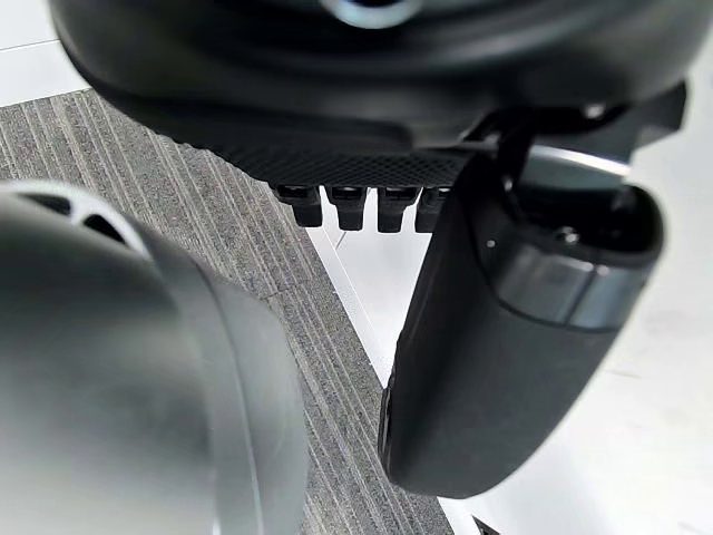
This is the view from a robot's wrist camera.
Quick one: depth of the point at (x=438, y=181)? In inches, please.
Answer: 3.1 inches
How far from the camera would you say the point at (x=37, y=39) is? In inches, please.
Answer: 17.7 inches
What distance separates the point at (x=507, y=434) from the point at (x=37, y=39)? In inches, please.
Answer: 28.7 inches
